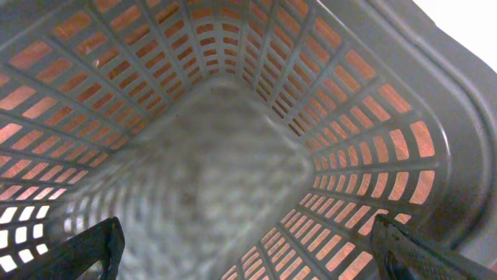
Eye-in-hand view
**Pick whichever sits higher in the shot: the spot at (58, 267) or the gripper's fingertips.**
the gripper's fingertips

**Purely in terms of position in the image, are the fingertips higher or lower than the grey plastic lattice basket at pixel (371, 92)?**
lower

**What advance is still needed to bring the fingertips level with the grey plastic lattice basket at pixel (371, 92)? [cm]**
12.0

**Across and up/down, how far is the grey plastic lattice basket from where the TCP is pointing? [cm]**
right: 9.5 and up: 2.0

